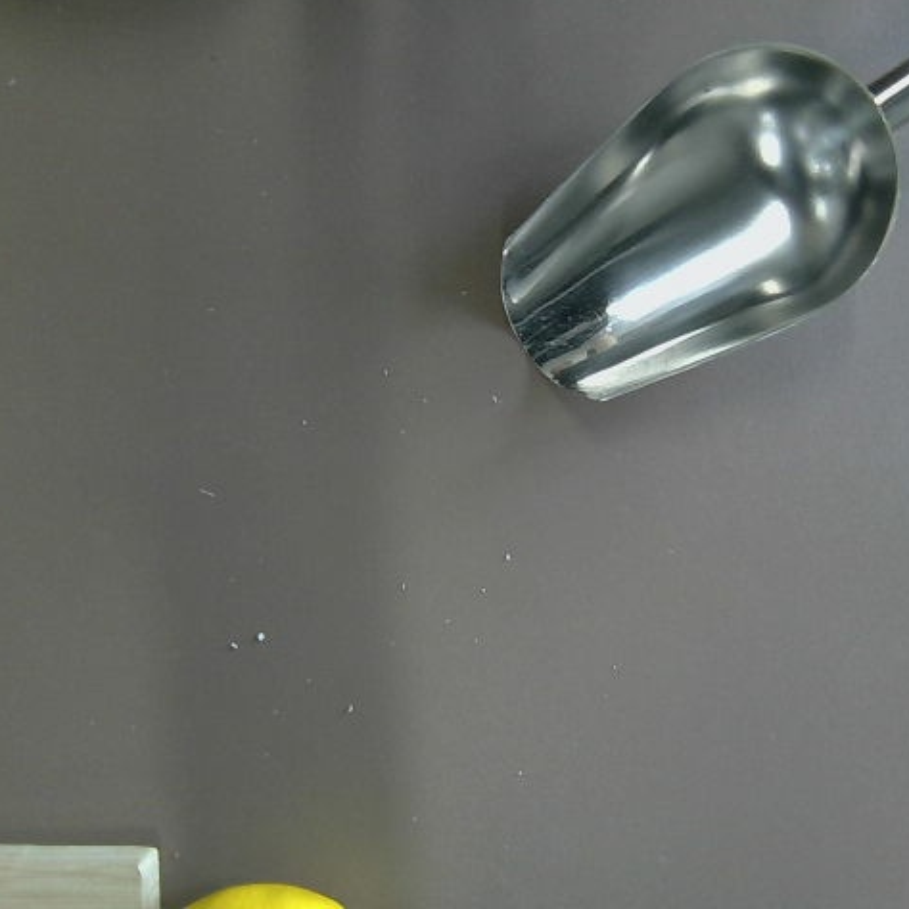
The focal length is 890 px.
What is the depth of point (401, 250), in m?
0.346
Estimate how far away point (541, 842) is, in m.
0.355
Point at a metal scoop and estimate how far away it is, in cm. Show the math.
Position in the image: (706, 219)
Edge pixels: (708, 58), (883, 241)
Size in pixels = √((883 - 708)² + (241 - 58)²) = 253 px
Physical size ≈ 8.8 cm
Distance = focal length · physical size / size in pixels = 890 · 8.8 / 253 = 31.0 cm
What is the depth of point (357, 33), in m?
0.343
